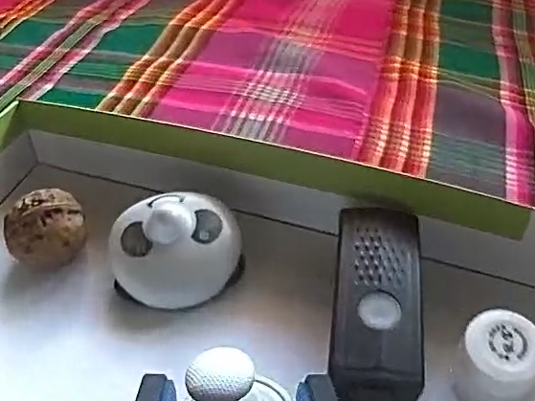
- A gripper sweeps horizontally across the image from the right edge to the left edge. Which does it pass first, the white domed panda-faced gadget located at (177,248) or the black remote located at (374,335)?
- the black remote
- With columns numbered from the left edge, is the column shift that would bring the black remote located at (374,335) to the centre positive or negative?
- negative
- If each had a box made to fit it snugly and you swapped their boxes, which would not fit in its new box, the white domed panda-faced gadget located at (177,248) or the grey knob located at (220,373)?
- the white domed panda-faced gadget
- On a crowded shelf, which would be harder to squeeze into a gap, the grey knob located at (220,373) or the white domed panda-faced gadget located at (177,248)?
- the white domed panda-faced gadget
